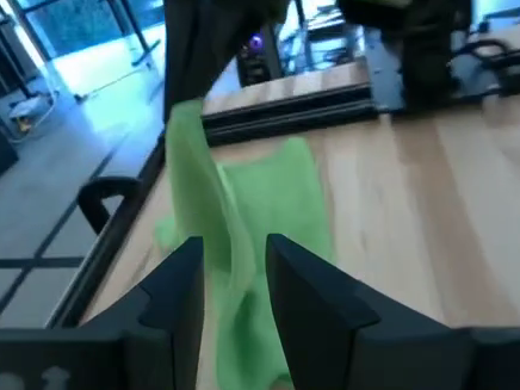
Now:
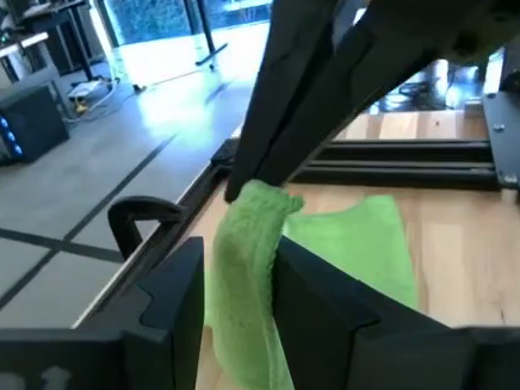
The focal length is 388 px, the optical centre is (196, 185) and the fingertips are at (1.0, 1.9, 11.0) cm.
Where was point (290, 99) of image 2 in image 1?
[183, 59]
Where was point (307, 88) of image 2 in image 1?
[191, 52]
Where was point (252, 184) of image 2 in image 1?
[178, 107]
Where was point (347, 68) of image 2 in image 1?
[207, 37]
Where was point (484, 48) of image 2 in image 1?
[279, 13]
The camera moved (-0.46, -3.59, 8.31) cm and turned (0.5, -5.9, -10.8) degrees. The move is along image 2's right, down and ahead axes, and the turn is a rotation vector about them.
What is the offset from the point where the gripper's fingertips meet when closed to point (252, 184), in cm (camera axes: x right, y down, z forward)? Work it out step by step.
Match in image 1: (178, 107)
Lens distortion: small
Corrected for the turn = (178, 107) rotated by (-0.5, 5.9, 10.8) degrees = (232, 112)
Disparity in y = 112 - 184 = -72 px
Pixels from centre = 112 - 185 = -73 px
Depth = (focal length * move down - pixels from centre * move ahead) / disparity = (388 * (-3.59) - (-73) * 8.31) / (-72) = (-1392.92 - (-606.63)) / (-72) = -786.29 / (-72) = 10.9 cm
Right of the camera = (x - centre x) * depth / focal length = (252 - 196) * 10.9 / 388 = 1.6 cm
Down from the camera = (y - centre y) * depth / focal length = (184 - 185) * 10.9 / 388 = 0.0 cm
From the fingertips = (right, down, depth) - fingertips = (1.6, 0.0, 10.9) - (1.0, 1.9, 11.0) = (0.6, -1.9, -0.1) cm
If I closed now, would that point be between the fingertips? no
